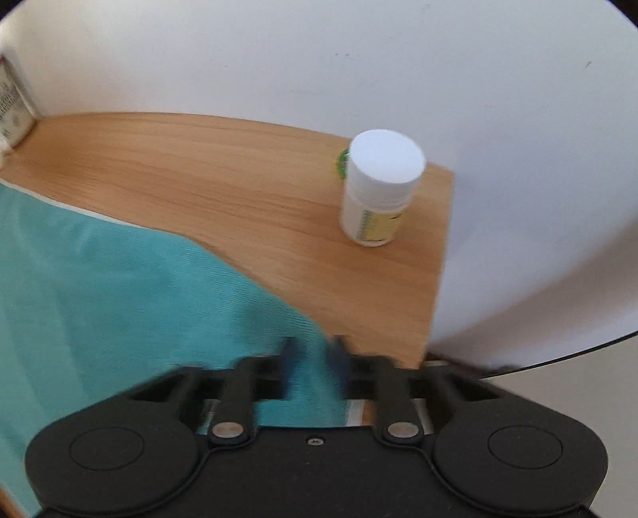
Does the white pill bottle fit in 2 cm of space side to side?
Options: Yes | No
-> No
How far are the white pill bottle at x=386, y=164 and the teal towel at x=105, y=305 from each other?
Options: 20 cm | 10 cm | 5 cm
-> 20 cm
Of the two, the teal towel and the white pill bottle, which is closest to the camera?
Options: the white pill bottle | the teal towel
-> the white pill bottle
